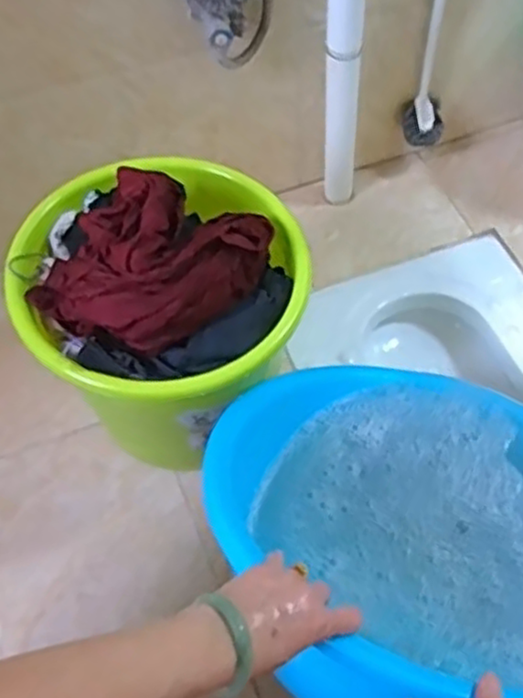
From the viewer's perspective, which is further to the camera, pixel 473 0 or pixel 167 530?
pixel 473 0

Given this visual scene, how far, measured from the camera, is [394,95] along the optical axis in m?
1.164

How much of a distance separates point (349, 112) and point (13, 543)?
0.776m

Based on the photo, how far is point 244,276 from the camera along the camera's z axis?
775 millimetres

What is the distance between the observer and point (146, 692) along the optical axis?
1.308ft

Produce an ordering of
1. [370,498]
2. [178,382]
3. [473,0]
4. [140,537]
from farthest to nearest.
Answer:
[473,0] > [140,537] > [370,498] > [178,382]

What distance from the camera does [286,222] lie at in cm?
82.3

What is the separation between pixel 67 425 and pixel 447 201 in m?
0.724

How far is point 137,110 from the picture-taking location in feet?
3.434

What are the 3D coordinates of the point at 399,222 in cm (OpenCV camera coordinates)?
(23.5, -21.4, 120.6)

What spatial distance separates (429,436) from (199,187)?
0.419 m

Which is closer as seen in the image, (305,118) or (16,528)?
(16,528)

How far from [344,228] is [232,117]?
0.254m

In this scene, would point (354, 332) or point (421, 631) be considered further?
point (354, 332)

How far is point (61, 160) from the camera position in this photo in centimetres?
107.3

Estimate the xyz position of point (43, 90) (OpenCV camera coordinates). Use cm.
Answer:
(-28.0, -33.6, 98.9)

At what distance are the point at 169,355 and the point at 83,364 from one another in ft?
0.271

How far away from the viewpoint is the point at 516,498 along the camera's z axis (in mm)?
811

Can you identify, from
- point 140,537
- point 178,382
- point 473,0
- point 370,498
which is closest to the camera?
point 178,382

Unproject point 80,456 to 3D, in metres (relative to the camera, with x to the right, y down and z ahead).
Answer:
(-0.242, 0.146, 1.001)

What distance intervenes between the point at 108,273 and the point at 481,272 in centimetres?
67.2

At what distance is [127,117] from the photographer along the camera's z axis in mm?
1051

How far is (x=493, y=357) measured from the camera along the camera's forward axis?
1080 millimetres
